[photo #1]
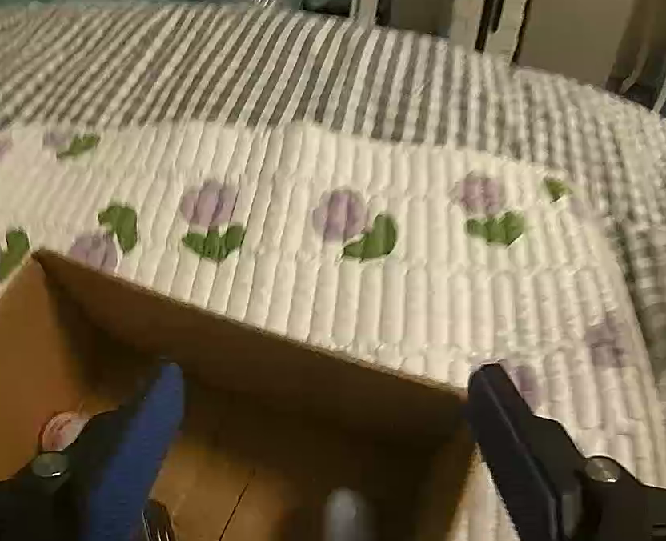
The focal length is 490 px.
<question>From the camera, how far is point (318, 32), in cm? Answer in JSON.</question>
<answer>{"value_cm": 49.3}</answer>
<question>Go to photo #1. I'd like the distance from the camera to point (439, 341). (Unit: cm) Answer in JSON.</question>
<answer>{"value_cm": 30.0}</answer>
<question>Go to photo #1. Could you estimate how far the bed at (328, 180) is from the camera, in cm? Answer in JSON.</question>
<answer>{"value_cm": 37.4}</answer>
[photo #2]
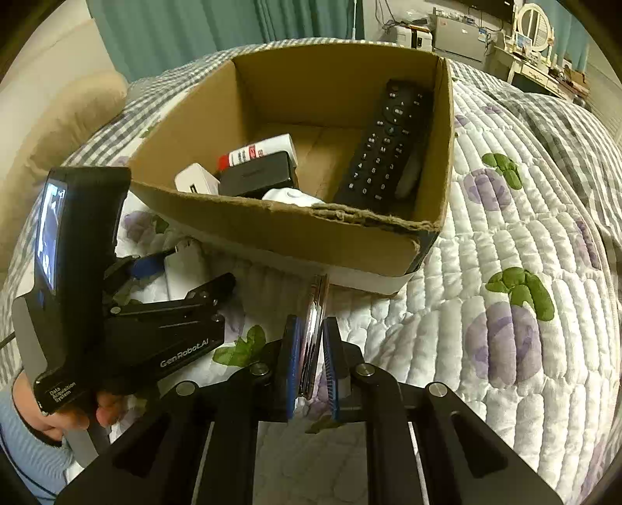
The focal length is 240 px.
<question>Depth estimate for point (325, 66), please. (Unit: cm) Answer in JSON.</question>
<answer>{"value_cm": 17.6}</answer>
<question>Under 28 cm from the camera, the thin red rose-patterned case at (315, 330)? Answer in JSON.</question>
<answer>{"value": true}</answer>
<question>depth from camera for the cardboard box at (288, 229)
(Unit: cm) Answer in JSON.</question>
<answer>{"value_cm": 10.4}</answer>
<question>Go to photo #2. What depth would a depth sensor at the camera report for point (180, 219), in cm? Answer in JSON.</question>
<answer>{"value_cm": 14.9}</answer>
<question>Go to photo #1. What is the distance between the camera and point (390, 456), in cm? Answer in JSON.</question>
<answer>{"value_cm": 26.0}</answer>
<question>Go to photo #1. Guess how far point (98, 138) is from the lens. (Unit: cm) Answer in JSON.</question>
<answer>{"value_cm": 40.5}</answer>
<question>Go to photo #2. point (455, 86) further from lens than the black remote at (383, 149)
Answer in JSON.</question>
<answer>{"value": true}</answer>
